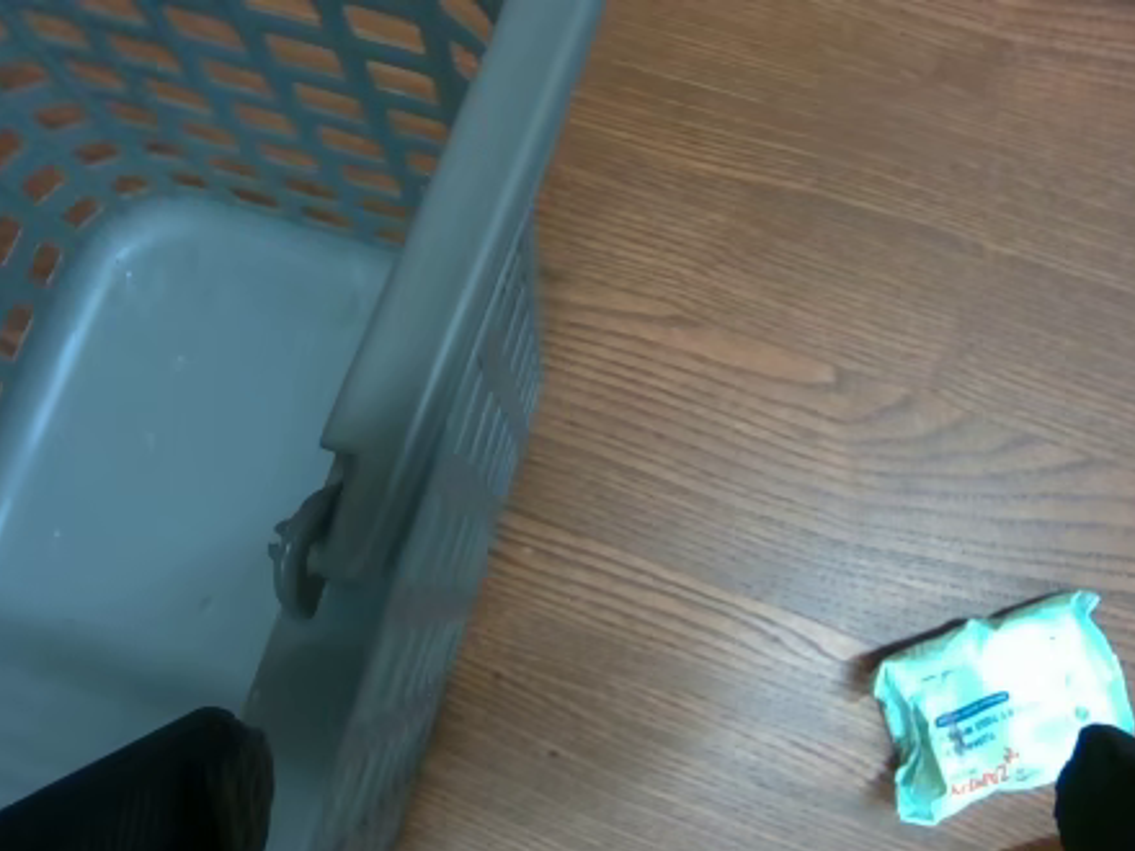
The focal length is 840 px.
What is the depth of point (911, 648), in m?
0.376
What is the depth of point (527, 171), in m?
0.164
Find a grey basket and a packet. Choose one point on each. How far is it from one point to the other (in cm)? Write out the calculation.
Grey basket: at (179, 254), depth: about 40.3 cm
Packet: at (994, 692), depth: about 36.6 cm
Gap in the image plane: about 42.9 cm
Depth gap = 40.3 - 36.6 = 3.7 cm
Straight-line distance = sqrt(gap in the image plane^2 + depth gap^2) = sqrt(42.9^2 + 3.7^2) = 43.1 cm
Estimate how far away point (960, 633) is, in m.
0.374
